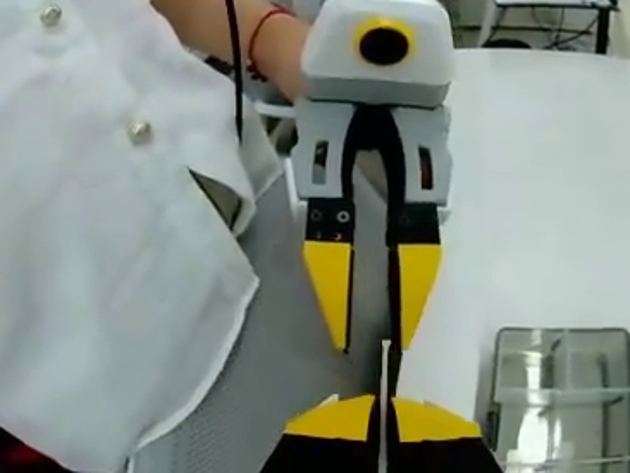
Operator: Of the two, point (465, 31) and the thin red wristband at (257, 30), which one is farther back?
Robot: Point (465, 31), I'd say.
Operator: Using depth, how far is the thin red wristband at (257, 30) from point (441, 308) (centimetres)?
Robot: Looks like 29.4 centimetres.
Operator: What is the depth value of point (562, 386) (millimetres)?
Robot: It's roughly 237 millimetres from the lens.
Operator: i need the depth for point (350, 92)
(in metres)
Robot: About 0.178 metres from the camera.
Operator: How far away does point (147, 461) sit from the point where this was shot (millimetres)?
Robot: It's 172 millimetres away.
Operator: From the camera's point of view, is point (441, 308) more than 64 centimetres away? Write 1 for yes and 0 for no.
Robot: 0
